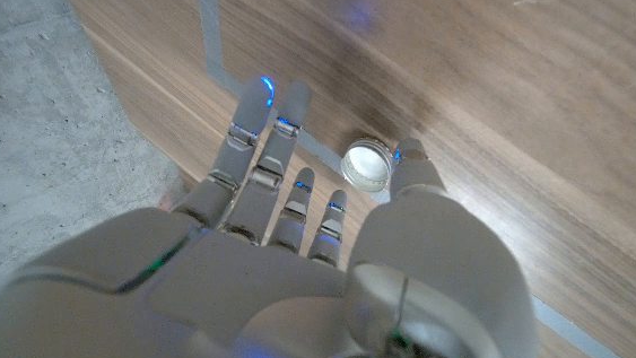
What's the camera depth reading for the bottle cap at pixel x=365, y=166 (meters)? around 0.184 meters
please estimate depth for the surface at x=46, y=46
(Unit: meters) around 0.317 meters
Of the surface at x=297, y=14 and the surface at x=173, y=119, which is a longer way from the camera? the surface at x=173, y=119
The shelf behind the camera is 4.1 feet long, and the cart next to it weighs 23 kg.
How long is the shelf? The shelf is 4.1 feet long.
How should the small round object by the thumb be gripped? Gently, by its rim
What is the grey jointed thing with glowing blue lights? Hand
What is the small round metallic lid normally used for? Closing a container
